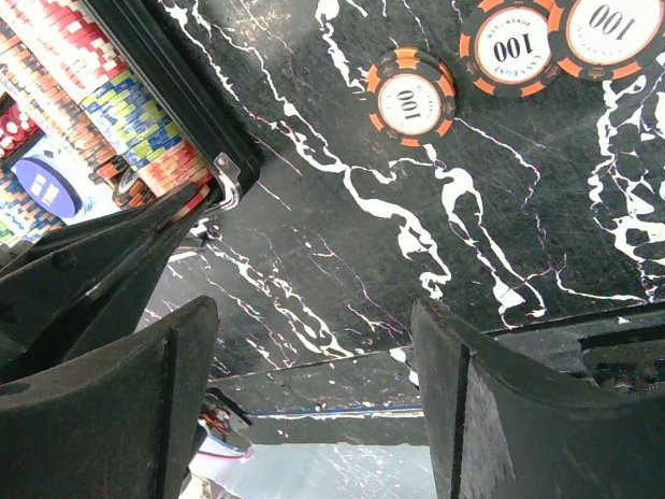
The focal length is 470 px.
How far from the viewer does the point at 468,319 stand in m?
0.28

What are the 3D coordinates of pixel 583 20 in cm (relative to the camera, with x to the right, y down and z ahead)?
(8.5, -7.7, 15.5)

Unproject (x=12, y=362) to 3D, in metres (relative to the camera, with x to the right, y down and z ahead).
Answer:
(-0.108, 0.038, 0.156)

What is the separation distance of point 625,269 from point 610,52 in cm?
10.7

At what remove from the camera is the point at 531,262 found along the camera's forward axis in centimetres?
23.8

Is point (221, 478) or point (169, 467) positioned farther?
point (221, 478)

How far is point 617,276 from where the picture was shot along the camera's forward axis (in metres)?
0.22

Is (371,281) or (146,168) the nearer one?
(146,168)

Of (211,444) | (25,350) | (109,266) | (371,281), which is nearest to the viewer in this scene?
(25,350)

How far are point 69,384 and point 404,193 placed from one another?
19.0 cm

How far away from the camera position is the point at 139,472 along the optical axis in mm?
91

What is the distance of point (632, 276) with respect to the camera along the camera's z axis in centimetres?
21.9

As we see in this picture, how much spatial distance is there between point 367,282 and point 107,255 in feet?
0.52

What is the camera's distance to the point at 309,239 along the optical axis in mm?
295

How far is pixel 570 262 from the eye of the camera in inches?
8.98

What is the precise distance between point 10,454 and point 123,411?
30 millimetres

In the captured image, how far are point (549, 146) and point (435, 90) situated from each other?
54mm

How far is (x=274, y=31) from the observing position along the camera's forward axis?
21.1 centimetres

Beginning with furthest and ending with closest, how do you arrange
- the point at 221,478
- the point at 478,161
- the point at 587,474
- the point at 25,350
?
the point at 221,478 > the point at 478,161 > the point at 25,350 > the point at 587,474

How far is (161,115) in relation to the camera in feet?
0.76

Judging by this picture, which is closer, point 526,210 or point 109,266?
point 109,266

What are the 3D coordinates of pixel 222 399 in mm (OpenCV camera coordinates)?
(-130, 177, 550)

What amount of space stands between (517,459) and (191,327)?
88 millimetres
